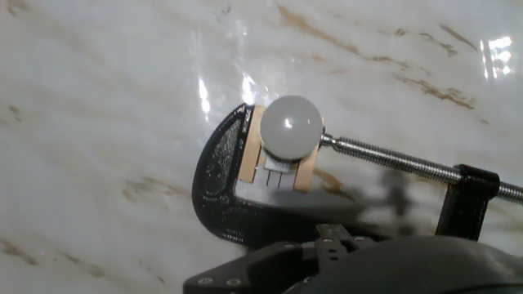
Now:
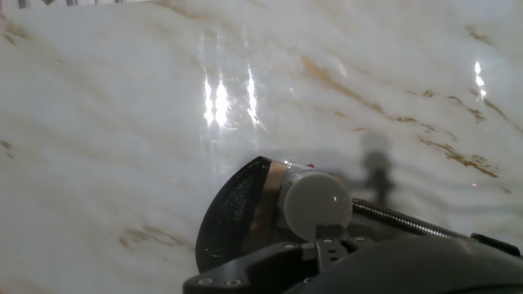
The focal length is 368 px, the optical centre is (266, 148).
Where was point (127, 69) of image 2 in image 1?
[116, 32]
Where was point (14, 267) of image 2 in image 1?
[26, 222]
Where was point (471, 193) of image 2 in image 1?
[449, 125]
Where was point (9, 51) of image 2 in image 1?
[8, 24]
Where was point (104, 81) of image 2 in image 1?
[96, 44]
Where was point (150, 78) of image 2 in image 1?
[138, 38]
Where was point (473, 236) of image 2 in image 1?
[456, 166]
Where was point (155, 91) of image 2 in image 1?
[143, 50]
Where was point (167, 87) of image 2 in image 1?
[154, 46]
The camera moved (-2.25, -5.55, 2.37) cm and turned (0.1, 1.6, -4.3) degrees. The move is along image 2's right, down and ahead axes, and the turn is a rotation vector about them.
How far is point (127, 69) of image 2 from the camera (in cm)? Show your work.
In image 1: (116, 32)
Lens distortion: small
Corrected for the turn = (116, 32) rotated by (-0.1, -1.6, 4.3) degrees = (113, 20)
Disparity in y = 20 - 69 = -49 px
Pixels from centre = 20 - 148 = -128 px
Depth = (focal length * move down - pixels from centre * move ahead) / disparity = (368 * (-5.55) - (-128) * 2.37) / (-49) = (-2042.4 - (-303.36)) / (-49) = -1739.04 / (-49) = 35.5 cm
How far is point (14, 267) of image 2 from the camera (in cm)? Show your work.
In image 1: (26, 222)
Lens distortion: small
Corrected for the turn = (26, 222) rotated by (-0.1, -1.6, 4.3) degrees = (6, 205)
Disparity in y = 205 - 267 = -62 px
Pixels from centre = 205 - 148 = 57 px
Depth = (focal length * move down - pixels from centre * move ahead) / disparity = (368 * (-5.55) - 57 * 2.37) / (-62) = (-2042.4 - 135.09) / (-62) = -2177.49 / (-62) = 35.1 cm
